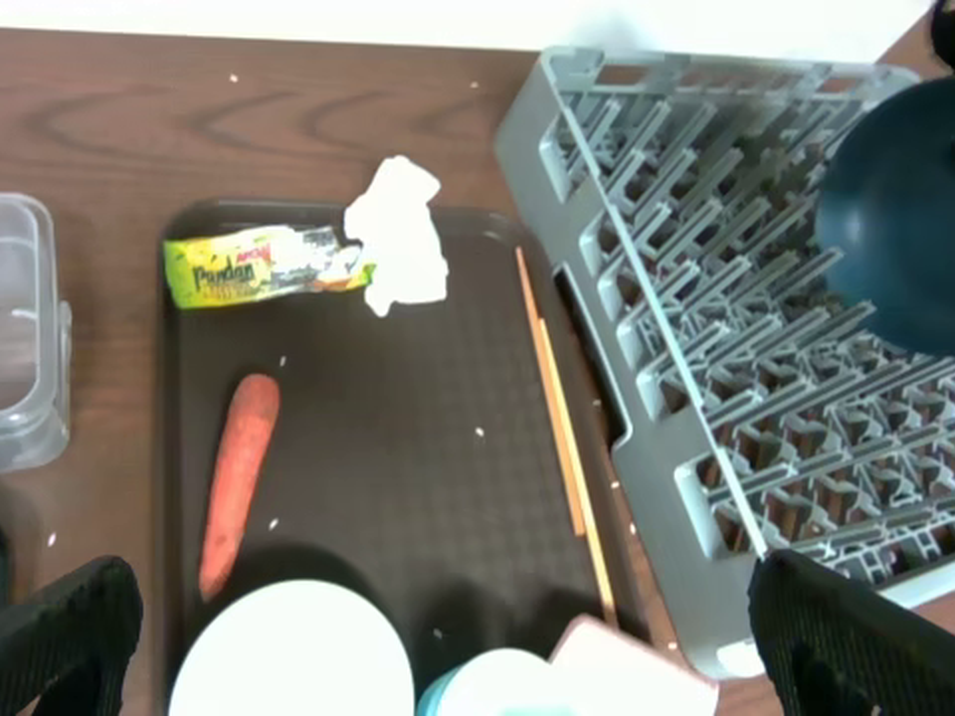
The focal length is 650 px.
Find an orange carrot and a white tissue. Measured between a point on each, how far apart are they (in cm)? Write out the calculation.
Orange carrot: at (253, 406), depth ≈ 39.9 cm
White tissue: at (386, 215), depth ≈ 50.0 cm
Offset in the image plane ≈ 15.8 cm
Depth offset = 50.0 - 39.9 = 10.1 cm
Total distance = sqrt(offset in the image plane^2 + depth offset^2) = sqrt(15.8^2 + 10.1^2) = 18.8 cm
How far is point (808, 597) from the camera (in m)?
0.082
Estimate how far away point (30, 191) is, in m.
0.449
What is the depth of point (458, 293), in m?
0.514
